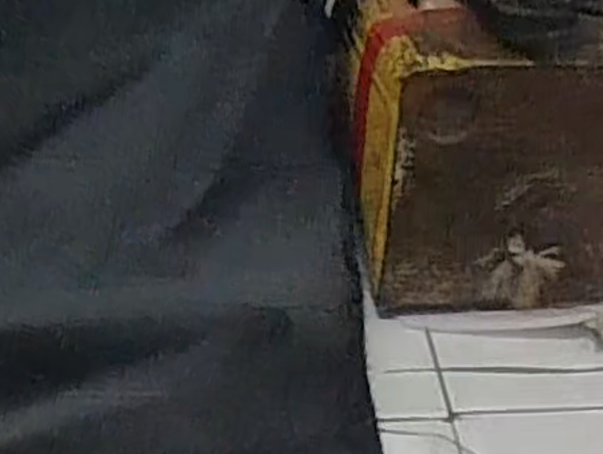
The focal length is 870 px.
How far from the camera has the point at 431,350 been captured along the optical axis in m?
0.720

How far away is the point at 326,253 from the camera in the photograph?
2.425ft

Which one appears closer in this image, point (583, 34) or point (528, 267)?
point (583, 34)

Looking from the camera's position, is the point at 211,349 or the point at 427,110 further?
the point at 211,349

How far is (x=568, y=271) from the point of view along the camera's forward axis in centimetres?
73.9

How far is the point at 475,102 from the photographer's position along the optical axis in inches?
25.04

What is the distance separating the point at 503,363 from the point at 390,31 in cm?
28.8

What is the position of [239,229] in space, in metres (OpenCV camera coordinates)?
(-0.053, 0.002, 0.743)

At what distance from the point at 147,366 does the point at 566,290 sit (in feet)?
1.186

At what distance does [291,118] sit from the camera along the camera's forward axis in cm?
76.7

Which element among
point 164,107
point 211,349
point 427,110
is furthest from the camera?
point 164,107

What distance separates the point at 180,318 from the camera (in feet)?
2.335

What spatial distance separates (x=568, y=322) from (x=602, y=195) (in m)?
0.113

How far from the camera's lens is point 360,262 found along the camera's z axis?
0.726m

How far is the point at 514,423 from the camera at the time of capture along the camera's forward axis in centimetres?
66.0

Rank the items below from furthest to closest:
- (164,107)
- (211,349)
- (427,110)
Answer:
(164,107)
(211,349)
(427,110)

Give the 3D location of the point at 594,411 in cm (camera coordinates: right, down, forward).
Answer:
(22.7, 14.3, 67.2)

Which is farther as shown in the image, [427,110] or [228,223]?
[228,223]

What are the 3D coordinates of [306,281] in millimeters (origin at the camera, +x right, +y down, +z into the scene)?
(4, 46, 733)

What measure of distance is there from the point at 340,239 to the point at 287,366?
0.124 m

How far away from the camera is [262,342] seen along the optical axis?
70.6 centimetres

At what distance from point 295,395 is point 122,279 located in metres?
0.170

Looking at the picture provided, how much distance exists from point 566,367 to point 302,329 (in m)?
0.219
